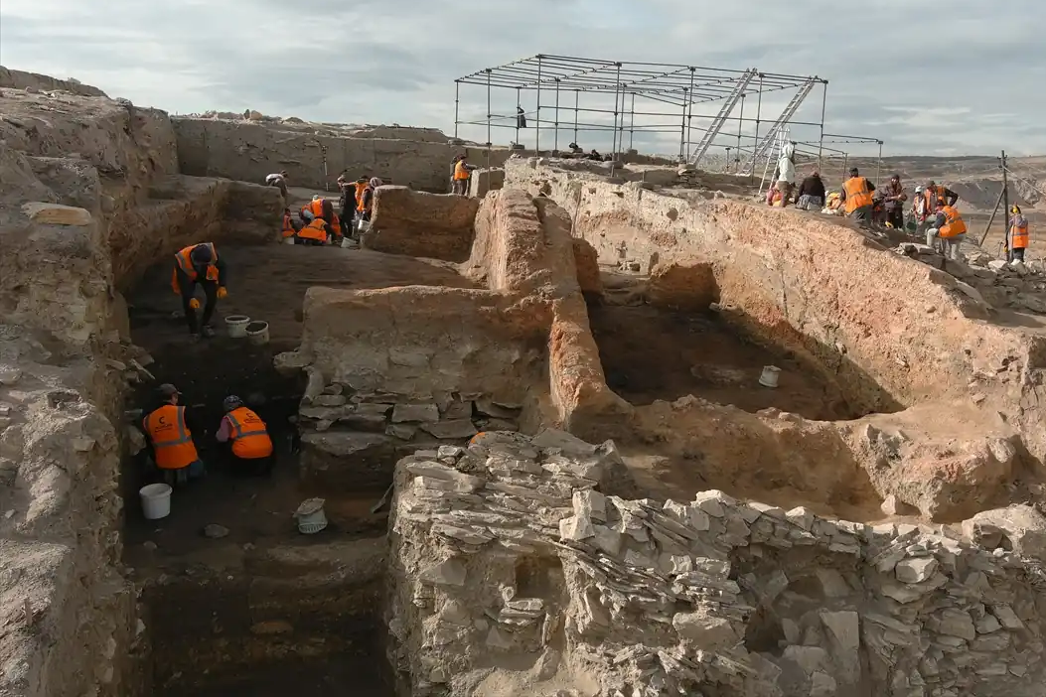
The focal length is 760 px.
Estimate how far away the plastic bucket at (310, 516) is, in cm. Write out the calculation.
Opposite edges: (310, 498), (310, 534)
True size ≈ 28.5 cm
Apparent size = 534 − 498 = 36 px
Distance = focal length × true size / apparent size = 760 × 28.5 / 36 = 601.7 cm
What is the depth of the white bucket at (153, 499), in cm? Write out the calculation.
Opposite edges: (155, 483), (155, 520)
True size ≈ 28.9 cm
Apparent size = 520 − 483 = 37 px
Distance = focal length × true size / apparent size = 760 × 28.9 / 37 = 593.6 cm
